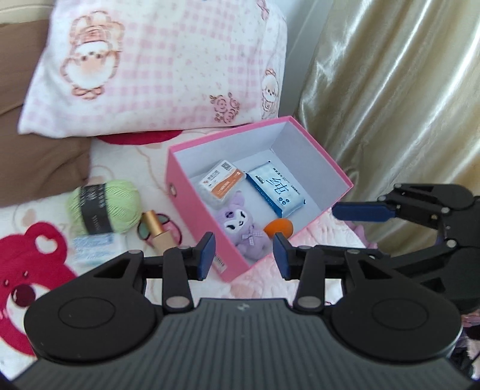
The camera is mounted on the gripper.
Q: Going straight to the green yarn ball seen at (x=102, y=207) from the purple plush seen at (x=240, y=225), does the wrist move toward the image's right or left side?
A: left
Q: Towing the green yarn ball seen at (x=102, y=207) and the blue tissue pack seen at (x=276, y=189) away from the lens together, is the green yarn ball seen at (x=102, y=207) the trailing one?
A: yes
